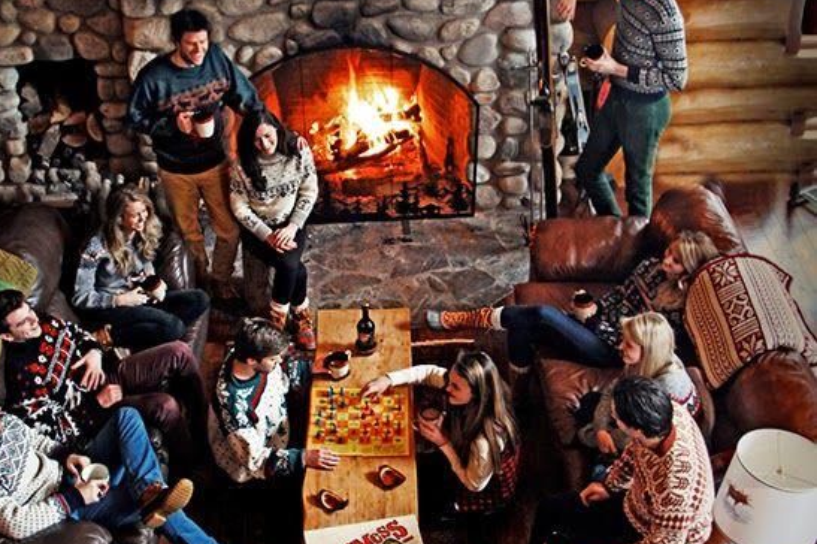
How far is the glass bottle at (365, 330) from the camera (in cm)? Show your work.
Opposite edges: (367, 305), (362, 355)
Real span ≈ 22.6 cm
Span in pixels = √((367 - 362)² + (355 - 305)²) = 50 px
Focal length ≈ 1250 px
Depth = focal length × real span / span in pixels = 1250 × 22.6 / 50 = 565.0 cm
